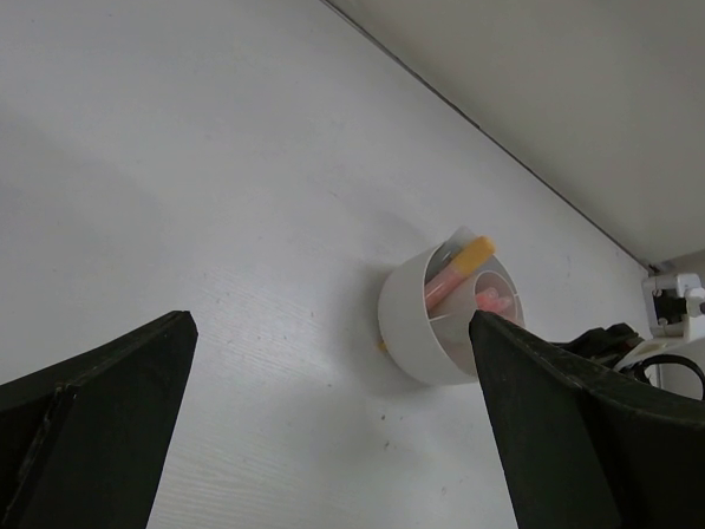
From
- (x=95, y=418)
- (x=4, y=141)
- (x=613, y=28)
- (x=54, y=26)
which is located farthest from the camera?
(x=613, y=28)

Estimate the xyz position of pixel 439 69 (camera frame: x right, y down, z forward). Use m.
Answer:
(0.131, -0.292, 0.692)

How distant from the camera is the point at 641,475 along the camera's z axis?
64 millimetres

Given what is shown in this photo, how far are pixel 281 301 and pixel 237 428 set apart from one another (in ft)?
0.405

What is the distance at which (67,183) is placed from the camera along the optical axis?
0.377 metres

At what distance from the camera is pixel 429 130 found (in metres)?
0.669

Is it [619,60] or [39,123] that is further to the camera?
[619,60]

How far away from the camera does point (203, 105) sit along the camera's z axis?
1.546 feet

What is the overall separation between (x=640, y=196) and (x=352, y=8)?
57.8cm

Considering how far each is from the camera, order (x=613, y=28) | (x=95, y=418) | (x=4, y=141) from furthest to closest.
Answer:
(x=613, y=28)
(x=4, y=141)
(x=95, y=418)

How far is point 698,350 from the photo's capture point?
0.849 meters

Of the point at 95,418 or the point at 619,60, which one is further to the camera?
the point at 619,60

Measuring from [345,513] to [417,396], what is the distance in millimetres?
144

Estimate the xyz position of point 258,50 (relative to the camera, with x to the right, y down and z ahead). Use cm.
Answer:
(-10.9, -24.8, 53.4)

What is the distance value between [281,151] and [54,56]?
8.67 inches

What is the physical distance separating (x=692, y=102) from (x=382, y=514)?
26.51 inches

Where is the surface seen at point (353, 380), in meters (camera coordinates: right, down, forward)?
(0.001, 0.119, 0.472)

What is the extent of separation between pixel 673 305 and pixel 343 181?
1.160ft

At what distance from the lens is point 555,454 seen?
0.298 ft

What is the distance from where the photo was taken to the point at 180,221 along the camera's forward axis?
42.1 centimetres

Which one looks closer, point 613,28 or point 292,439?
point 292,439

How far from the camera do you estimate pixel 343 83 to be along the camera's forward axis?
1.961 ft

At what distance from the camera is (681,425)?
0.186 ft
